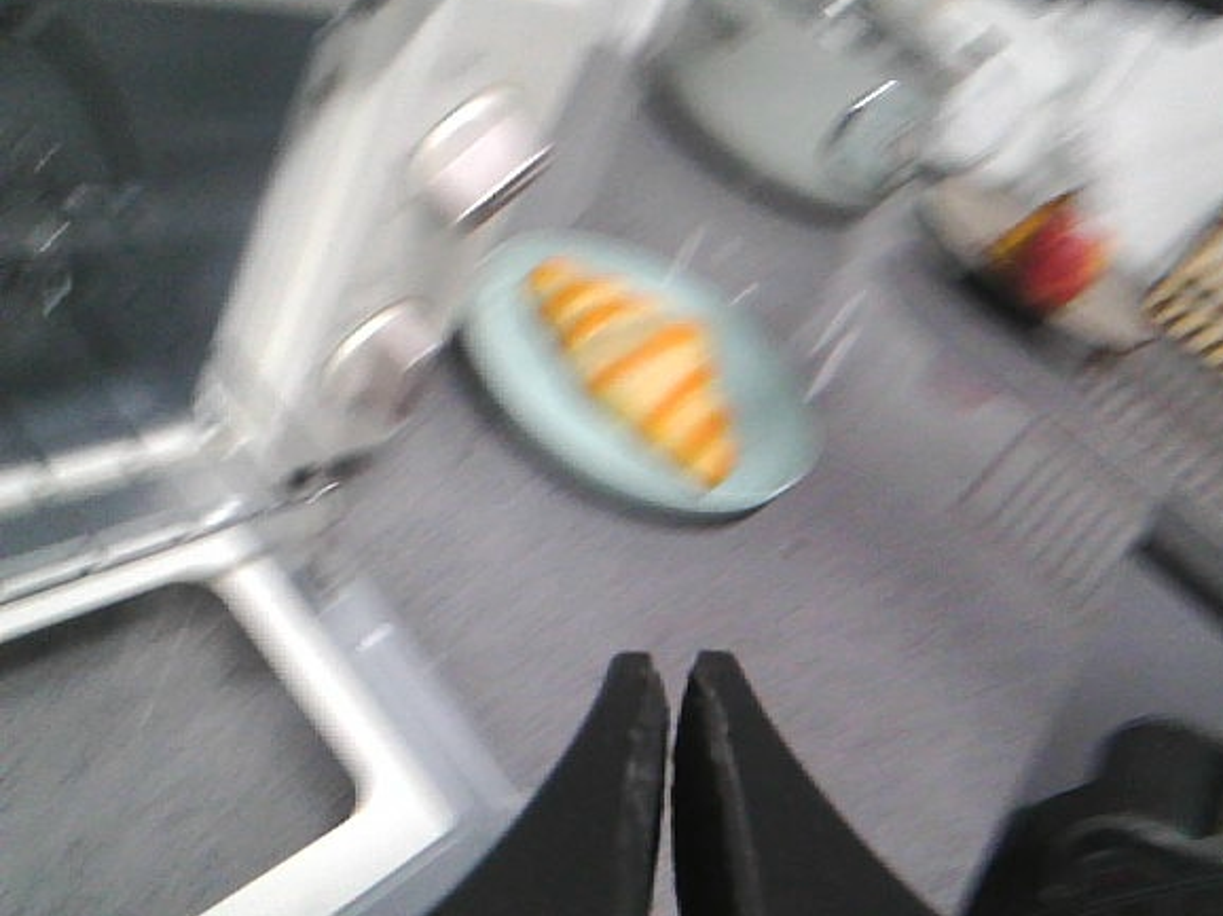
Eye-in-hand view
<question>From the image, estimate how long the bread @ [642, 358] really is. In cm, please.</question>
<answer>Around 14.3 cm.</answer>
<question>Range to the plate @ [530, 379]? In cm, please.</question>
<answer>Around 51.4 cm.</answer>
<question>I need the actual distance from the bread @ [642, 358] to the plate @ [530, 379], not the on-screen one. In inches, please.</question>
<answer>Around 2.2 in.</answer>
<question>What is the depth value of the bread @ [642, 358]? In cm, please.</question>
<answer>Around 51.6 cm.</answer>
